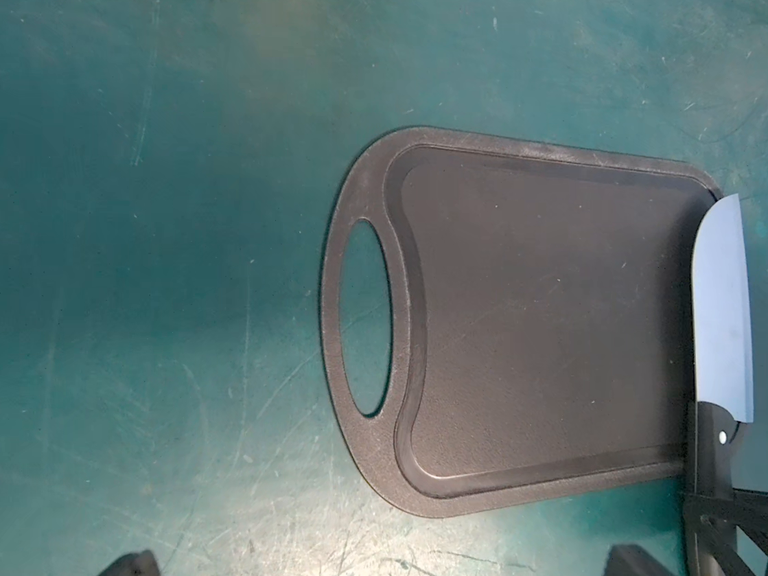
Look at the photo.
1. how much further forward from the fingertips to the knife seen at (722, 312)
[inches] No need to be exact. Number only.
9
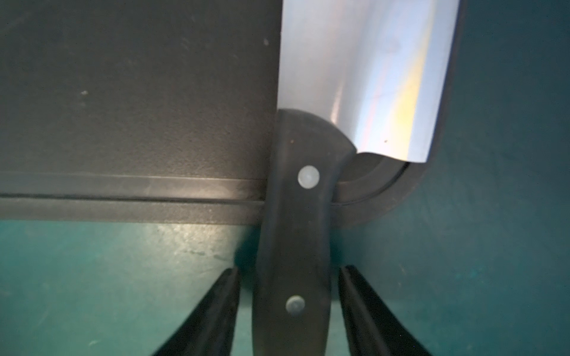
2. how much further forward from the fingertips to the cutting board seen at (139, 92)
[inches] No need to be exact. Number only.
1
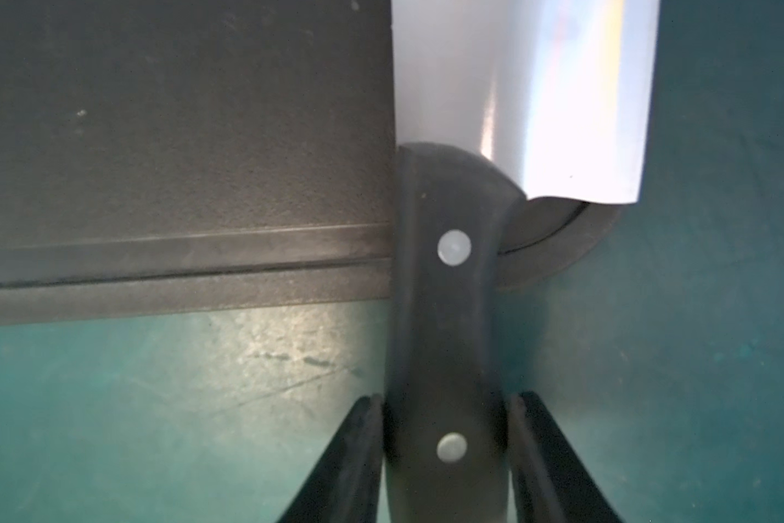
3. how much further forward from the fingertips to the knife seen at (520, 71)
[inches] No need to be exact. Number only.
1
